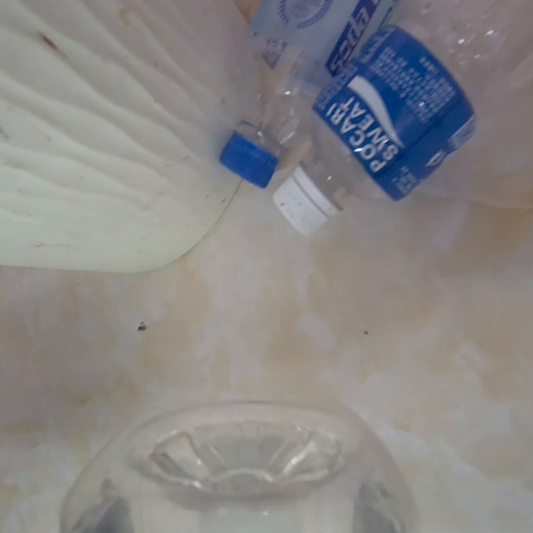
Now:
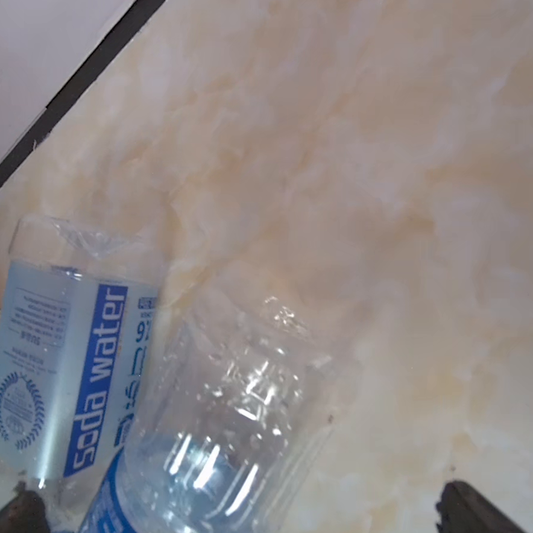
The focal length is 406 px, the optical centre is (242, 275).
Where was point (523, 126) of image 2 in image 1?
out of view
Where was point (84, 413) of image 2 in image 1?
[355, 20]
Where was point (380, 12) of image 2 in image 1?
out of view
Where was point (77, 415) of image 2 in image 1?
[352, 17]
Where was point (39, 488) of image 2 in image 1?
[305, 67]
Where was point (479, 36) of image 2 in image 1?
out of view
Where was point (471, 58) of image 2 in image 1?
out of view
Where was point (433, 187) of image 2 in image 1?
out of view
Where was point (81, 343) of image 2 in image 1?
out of view
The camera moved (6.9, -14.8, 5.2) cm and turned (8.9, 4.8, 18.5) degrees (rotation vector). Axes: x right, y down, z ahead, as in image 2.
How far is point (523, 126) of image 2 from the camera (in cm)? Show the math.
Match in image 1: out of view, so can't triangulate
Depth by eye ≈ 14.0 cm
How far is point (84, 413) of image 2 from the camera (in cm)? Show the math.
Match in image 1: (355, 20)
Lens distortion: small, but non-square pixels can throw off triangulation
Depth by eye ≈ 16.8 cm
